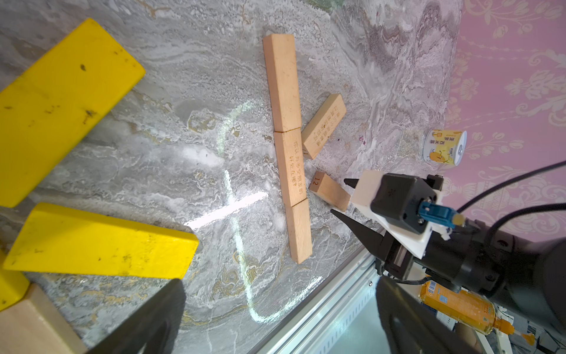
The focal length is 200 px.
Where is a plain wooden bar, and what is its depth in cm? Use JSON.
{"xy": [278, 44], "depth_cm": 16.4}
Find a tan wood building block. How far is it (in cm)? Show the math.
Position in the image: (329, 116)
Opposite edges: (303, 153), (341, 96)
Size in the image = sqrt((341 - 303)^2 + (153 - 96)^2) = 69 px
True size ≈ 7.8 cm
Depth = focal length * true size / size in the image = 200 * 7.8 / 69 = 22.6 cm
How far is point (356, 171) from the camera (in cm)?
30.7
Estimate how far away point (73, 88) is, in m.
0.098
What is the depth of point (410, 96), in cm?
37.7
